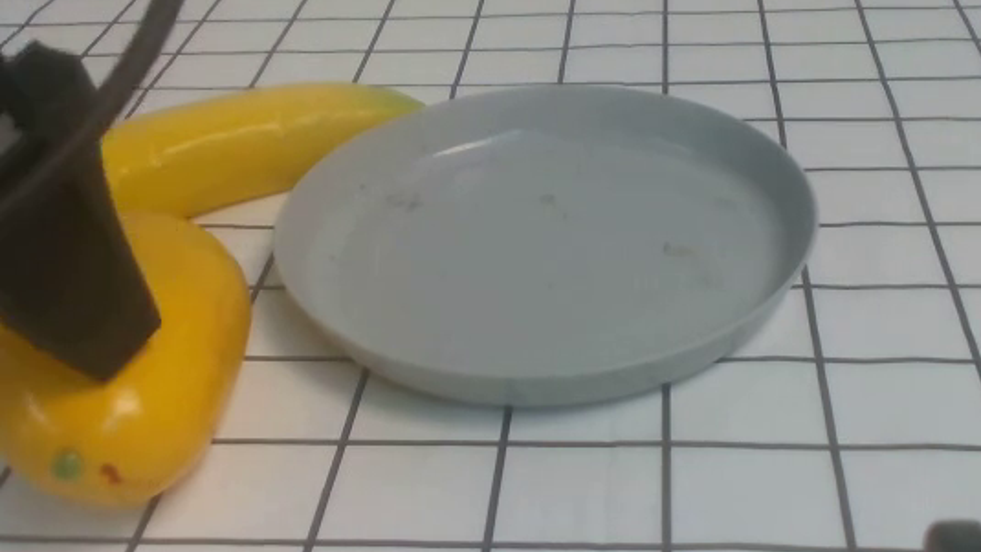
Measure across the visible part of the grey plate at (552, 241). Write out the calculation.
Actual size ~ 18.9 cm
Edge pixels: (276, 256), (813, 236)
Size in pixels = sqrt((813 - 276)**2 + (256 - 236)**2) = 537 px
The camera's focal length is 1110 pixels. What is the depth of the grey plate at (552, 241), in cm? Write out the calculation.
Depth = focal length * actual size / size in pixels = 1110 * 18.9 / 537 = 39.1 cm
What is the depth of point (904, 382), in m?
0.351
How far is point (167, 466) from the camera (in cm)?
29.0
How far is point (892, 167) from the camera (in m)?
0.453
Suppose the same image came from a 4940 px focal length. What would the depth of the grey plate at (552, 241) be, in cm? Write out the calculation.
Depth = focal length * actual size / size in pixels = 4940 * 18.9 / 537 = 173.9 cm
